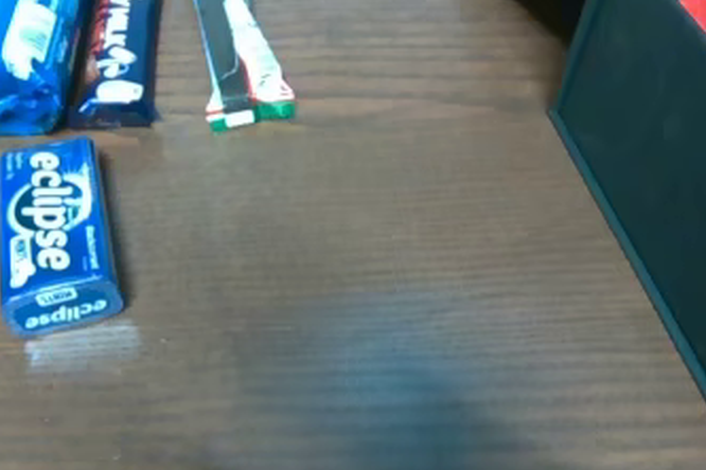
Prompt: width of the blue Eclipse pack seen at (60, 284) (centimeters)?
Response: 3.7cm.

Prompt: I want to know how far the blue Eclipse pack seen at (60, 284) is from the camera. In centimeters, please.
Response: 23.4cm.

